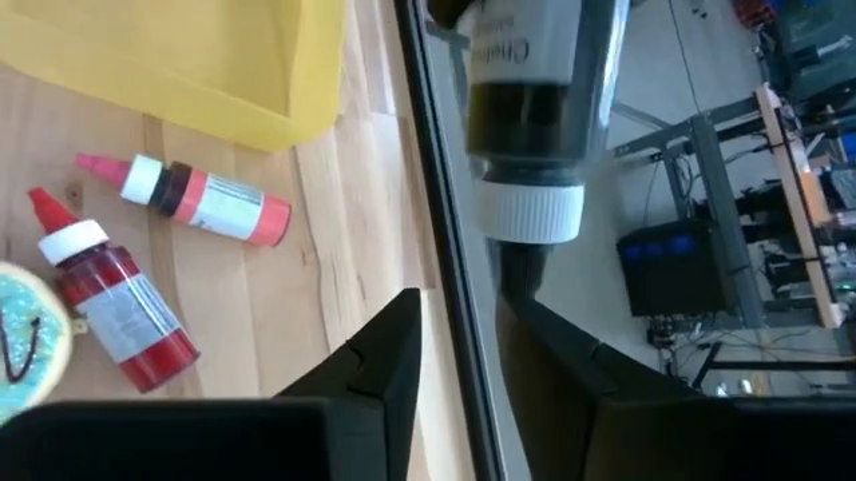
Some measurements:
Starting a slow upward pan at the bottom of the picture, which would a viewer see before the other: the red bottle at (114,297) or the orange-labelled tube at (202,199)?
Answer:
the red bottle
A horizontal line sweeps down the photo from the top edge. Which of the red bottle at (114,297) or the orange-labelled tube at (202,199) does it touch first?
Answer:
the orange-labelled tube
